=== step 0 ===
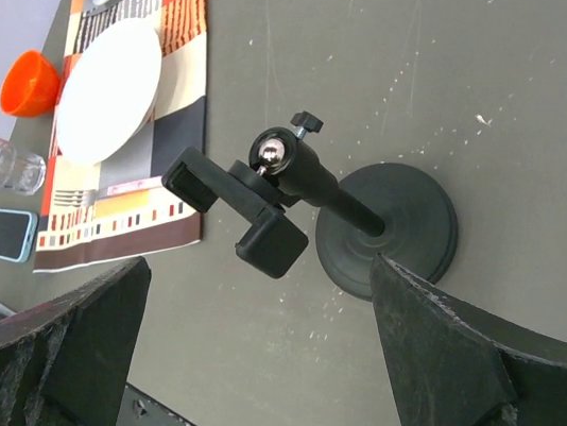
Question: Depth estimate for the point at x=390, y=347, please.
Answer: From where the picture was taken, the point at x=390, y=347 is about 5.0 in away.

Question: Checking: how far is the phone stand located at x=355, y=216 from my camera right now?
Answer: In this image, the depth of the phone stand located at x=355, y=216 is roughly 11.1 in.

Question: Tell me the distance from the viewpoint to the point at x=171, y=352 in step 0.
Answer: Along the camera's viewing axis, the point at x=171, y=352 in step 0 is 16.7 in out.

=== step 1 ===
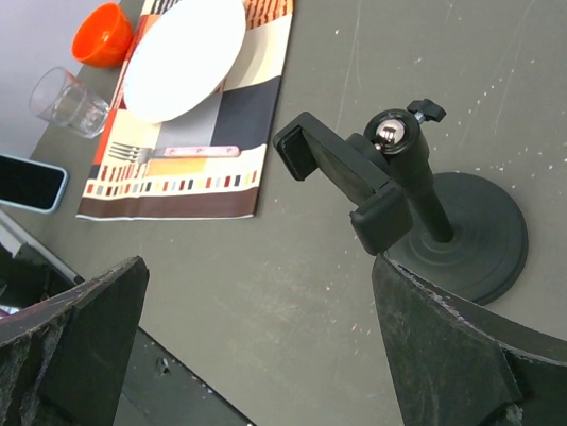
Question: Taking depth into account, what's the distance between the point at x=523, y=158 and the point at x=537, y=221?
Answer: The straight-line distance between the point at x=523, y=158 and the point at x=537, y=221 is 2.1 in.

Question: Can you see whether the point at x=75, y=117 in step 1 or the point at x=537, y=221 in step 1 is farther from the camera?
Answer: Of the point at x=75, y=117 in step 1 and the point at x=537, y=221 in step 1, the more distant from the viewpoint is the point at x=75, y=117 in step 1.

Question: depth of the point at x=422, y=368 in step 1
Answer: The camera's distance to the point at x=422, y=368 in step 1 comes out to 4.1 in.

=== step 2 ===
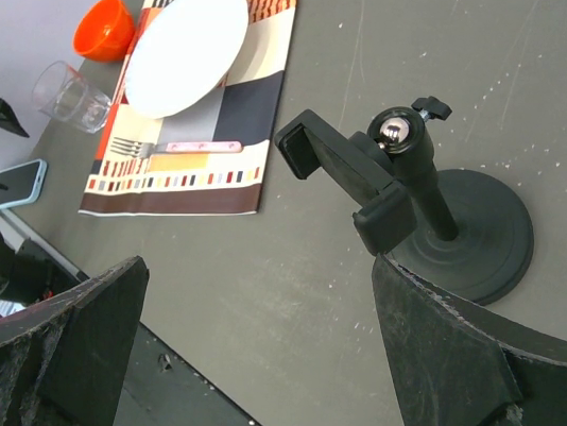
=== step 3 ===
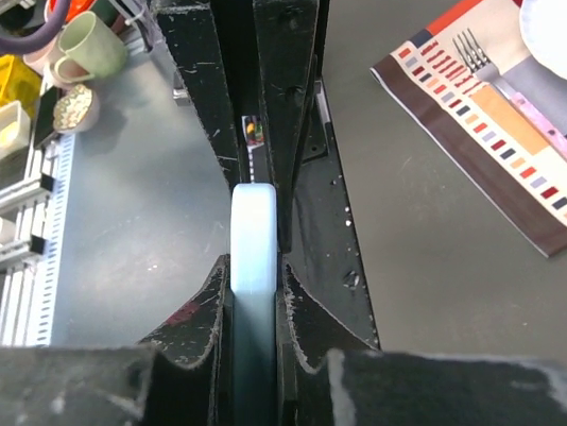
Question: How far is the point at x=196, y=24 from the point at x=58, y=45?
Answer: The real-world distance between the point at x=196, y=24 and the point at x=58, y=45 is approximately 29.2 in.

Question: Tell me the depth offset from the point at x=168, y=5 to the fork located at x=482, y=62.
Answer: In this image, the fork located at x=482, y=62 is behind the point at x=168, y=5 by roughly 13.5 in.

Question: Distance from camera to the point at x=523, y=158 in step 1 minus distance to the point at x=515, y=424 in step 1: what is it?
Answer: The distance from the camera to the point at x=523, y=158 in step 1 exceeds that to the point at x=515, y=424 in step 1 by 10.5 in.

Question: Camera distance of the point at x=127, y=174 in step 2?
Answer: The picture puts the point at x=127, y=174 in step 2 at a depth of 22.2 in.

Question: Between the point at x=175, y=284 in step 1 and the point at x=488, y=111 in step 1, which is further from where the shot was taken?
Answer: Checking the point at x=488, y=111 in step 1 against the point at x=175, y=284 in step 1, the farther from the camera turns out to be the point at x=175, y=284 in step 1.

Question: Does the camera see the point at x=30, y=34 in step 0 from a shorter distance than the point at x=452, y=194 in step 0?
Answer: no

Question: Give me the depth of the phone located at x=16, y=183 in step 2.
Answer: The phone located at x=16, y=183 in step 2 has a depth from the camera of 27.8 in.

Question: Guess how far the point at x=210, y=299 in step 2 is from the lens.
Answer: The point at x=210, y=299 in step 2 appears at a camera distance of 17.0 in.

